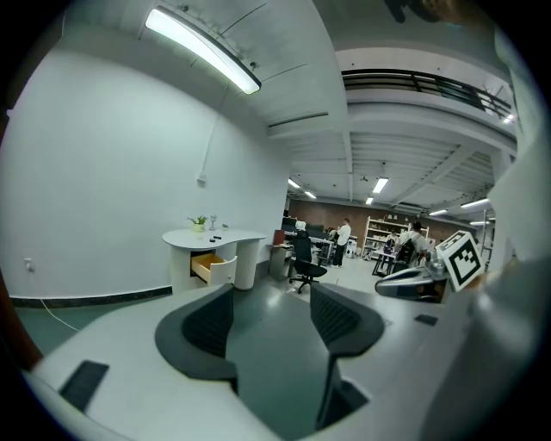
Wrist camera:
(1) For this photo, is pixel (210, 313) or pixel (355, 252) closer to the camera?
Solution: pixel (210, 313)
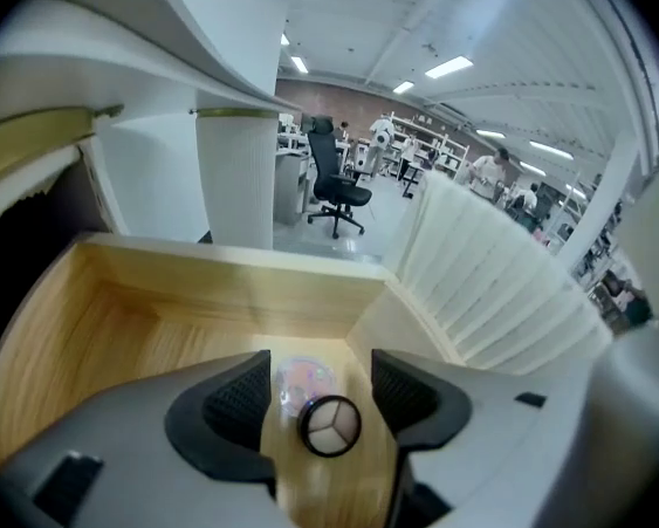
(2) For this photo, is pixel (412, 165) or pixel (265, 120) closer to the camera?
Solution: pixel (265, 120)
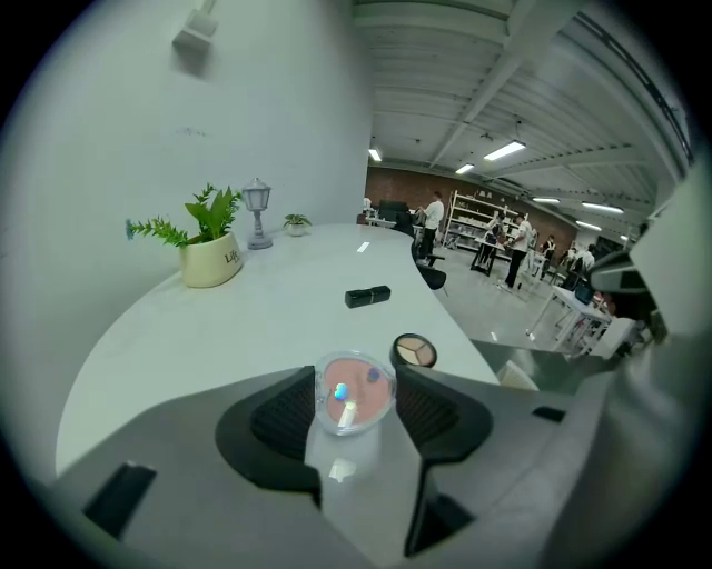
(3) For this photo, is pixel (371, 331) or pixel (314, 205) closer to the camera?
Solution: pixel (371, 331)
